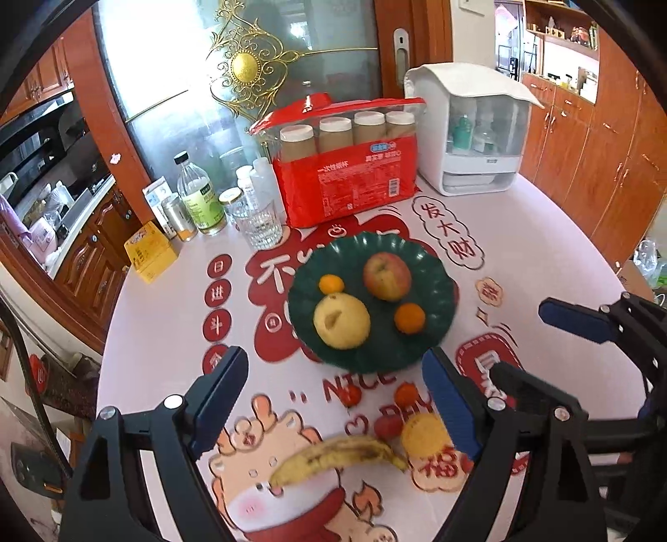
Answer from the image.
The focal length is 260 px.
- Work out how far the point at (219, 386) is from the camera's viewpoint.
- 8.2 cm
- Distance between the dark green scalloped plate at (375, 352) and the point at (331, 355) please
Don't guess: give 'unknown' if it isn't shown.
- 5.6 cm
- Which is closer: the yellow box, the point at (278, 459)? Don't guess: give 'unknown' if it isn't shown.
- The point at (278, 459)
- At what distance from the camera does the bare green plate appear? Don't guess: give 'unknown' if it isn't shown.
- unknown
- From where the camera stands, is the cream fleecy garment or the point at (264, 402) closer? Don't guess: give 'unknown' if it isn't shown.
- unknown
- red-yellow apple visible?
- Yes
